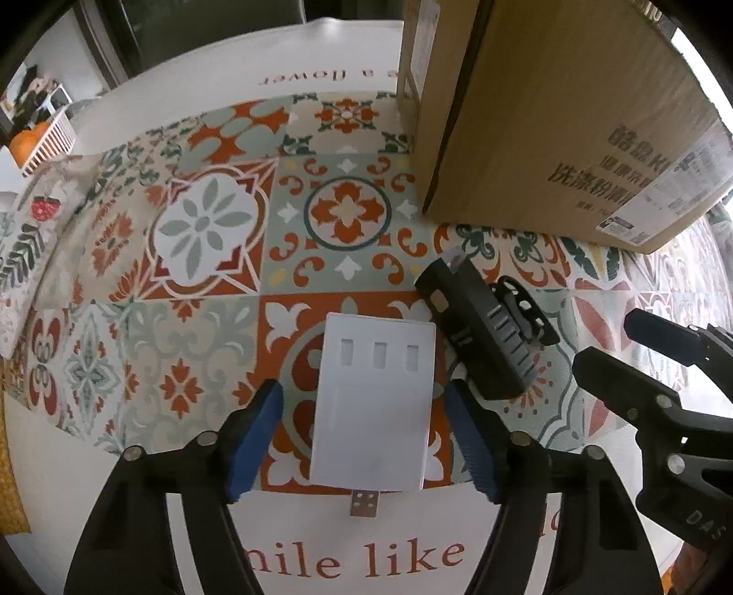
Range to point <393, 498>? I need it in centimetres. 11.4 centimetres.
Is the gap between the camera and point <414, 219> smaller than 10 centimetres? No.
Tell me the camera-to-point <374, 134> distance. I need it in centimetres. 17.6 centimetres.
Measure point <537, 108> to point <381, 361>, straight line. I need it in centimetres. 11.9 centimetres.
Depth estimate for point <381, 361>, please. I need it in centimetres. 11.6 centimetres.
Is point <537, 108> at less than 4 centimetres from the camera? No.
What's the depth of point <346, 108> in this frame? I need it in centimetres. 18.6 centimetres.
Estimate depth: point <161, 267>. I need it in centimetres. 14.3 centimetres.
